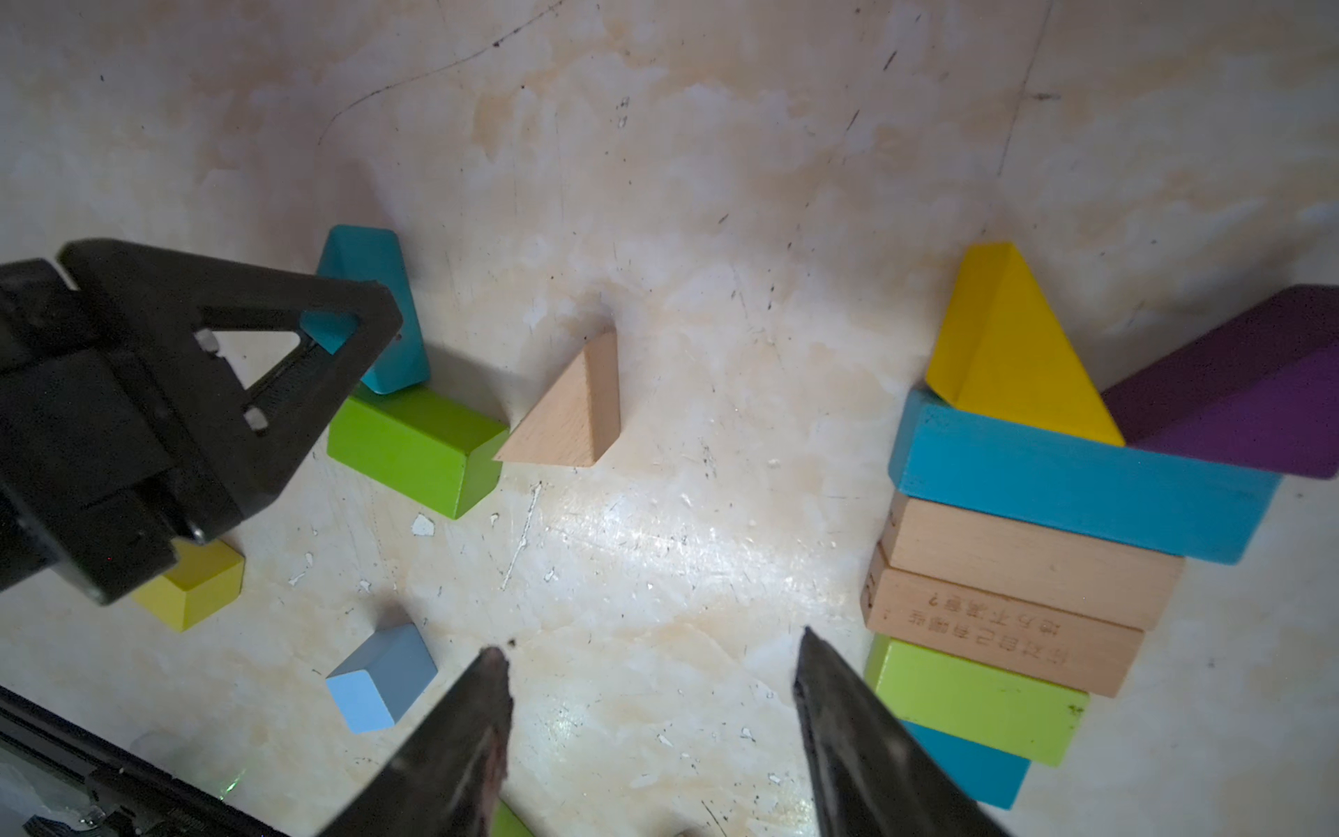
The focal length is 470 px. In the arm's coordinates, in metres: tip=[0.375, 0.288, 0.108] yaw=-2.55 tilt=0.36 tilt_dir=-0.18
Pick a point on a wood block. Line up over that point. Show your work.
Wood block: at (1006, 370)
Going straight down, the gripper lands at: (720, 494)
Offset right in the picture ≈ 0.078 m
Offset up in the picture ≈ 0.053 m
Picture right, in the arm's axes = (cos(yaw), sin(yaw)) = (cos(-2.55), sin(-2.55)) = (-0.830, -0.558)
Picture up, in the arm's axes = (-sin(yaw), cos(yaw)) = (0.558, -0.830)
Move = offset right × picture right + offset up × picture up = 0.078 × (-0.830, -0.558) + 0.053 × (0.558, -0.830) = (-0.035, -0.088) m
Target = tip + move = (0.375, 0.288) + (-0.035, -0.088) = (0.340, 0.200) m
Distance to move = √((-0.035)² + (-0.088)²) = 0.095 m
Already lined up (within 0.02 m)? 0.095 ≥ 0.02, so no
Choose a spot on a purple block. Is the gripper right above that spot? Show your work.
Purple block: at (1174, 411)
Going straight down, the gripper lands at: (720, 494)
Offset right in the picture ≈ 0.118 m
Offset up in the picture ≈ 0.043 m
Picture right, in the arm's axes = (cos(yaw), sin(yaw)) = (cos(-2.55), sin(-2.55)) = (-0.830, -0.558)
Picture up, in the arm's axes = (-sin(yaw), cos(yaw)) = (0.558, -0.830)
Move = offset right × picture right + offset up × picture up = 0.118 × (-0.830, -0.558) + 0.043 × (0.558, -0.830) = (-0.074, -0.102) m
Target = tip + move = (0.375, 0.288) + (-0.074, -0.102) = (0.301, 0.186) m
Distance to move = √((-0.074)² + (-0.102)²) = 0.126 m
Lined up (within 0.02 m)? 0.126 ≥ 0.02, so no
